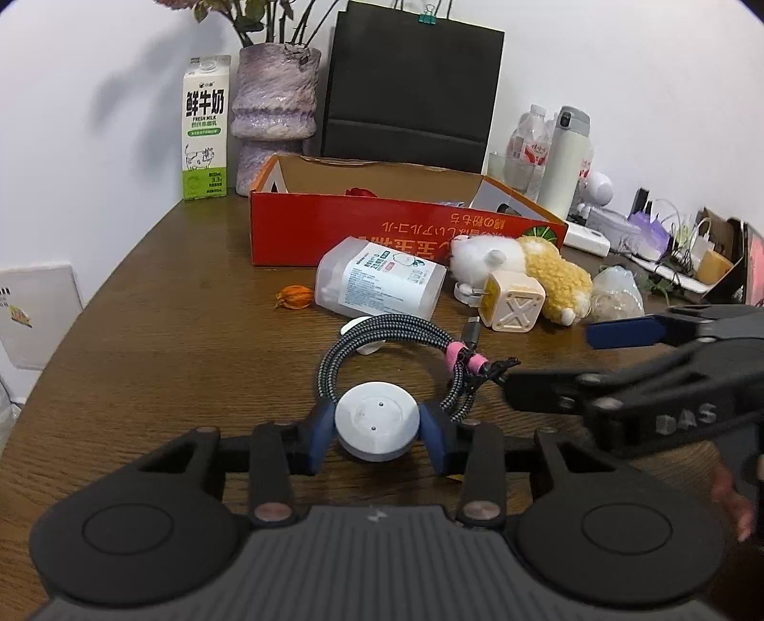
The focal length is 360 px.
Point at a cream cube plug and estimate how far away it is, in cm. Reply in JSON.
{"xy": [514, 306], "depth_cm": 26.8}
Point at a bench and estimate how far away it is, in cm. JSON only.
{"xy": [158, 344], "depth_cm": 21.5}
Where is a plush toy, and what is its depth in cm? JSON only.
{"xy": [532, 268], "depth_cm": 29.7}
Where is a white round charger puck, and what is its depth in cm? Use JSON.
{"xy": [377, 421], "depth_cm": 16.1}
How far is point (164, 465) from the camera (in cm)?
7.5
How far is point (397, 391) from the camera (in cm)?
17.4
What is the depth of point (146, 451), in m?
0.15
